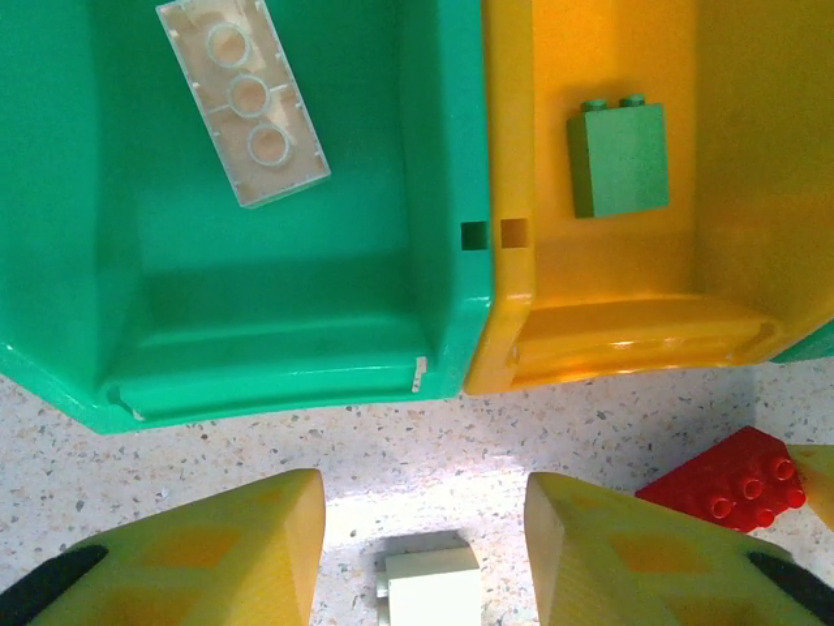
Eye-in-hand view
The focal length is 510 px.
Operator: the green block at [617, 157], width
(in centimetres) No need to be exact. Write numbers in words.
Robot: three centimetres
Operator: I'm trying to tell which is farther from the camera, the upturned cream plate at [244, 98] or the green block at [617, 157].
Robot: the green block
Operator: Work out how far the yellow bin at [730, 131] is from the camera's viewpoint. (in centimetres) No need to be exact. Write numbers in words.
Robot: nineteen centimetres
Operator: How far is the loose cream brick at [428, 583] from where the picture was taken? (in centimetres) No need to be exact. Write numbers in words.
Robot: twenty centimetres
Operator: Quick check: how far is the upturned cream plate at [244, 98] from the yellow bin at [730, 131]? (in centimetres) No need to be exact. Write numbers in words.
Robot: seventeen centimetres
